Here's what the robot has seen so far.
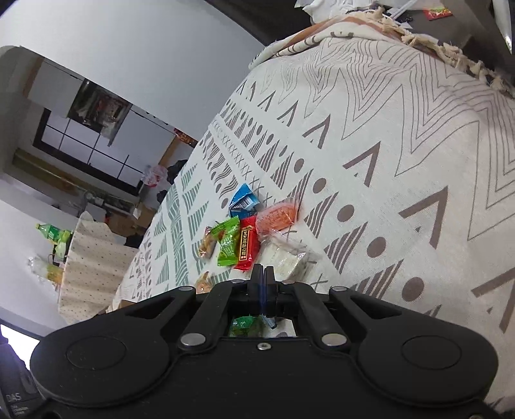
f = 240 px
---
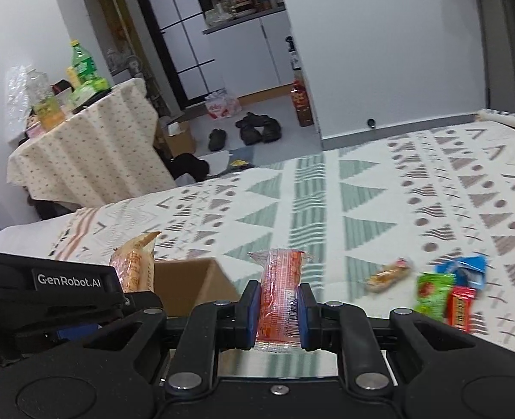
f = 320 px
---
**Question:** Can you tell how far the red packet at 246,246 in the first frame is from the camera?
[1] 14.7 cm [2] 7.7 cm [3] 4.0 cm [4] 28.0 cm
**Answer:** [4] 28.0 cm

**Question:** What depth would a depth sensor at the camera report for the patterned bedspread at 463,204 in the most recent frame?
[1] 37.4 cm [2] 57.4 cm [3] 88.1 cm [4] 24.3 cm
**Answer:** [1] 37.4 cm

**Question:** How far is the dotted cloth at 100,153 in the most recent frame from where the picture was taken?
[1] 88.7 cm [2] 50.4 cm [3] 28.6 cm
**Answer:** [1] 88.7 cm

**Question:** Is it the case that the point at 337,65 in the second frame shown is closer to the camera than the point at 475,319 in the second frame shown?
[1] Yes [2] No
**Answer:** [2] No

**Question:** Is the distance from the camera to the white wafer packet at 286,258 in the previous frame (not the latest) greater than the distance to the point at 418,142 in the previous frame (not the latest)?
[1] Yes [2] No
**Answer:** [1] Yes

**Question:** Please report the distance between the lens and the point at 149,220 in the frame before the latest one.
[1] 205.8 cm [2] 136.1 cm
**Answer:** [1] 205.8 cm

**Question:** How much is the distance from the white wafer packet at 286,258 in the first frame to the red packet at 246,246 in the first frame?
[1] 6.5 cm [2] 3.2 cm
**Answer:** [1] 6.5 cm

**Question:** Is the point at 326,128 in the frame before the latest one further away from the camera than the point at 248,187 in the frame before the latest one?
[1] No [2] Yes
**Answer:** [1] No

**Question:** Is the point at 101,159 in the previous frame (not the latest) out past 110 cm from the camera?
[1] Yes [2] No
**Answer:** [1] Yes

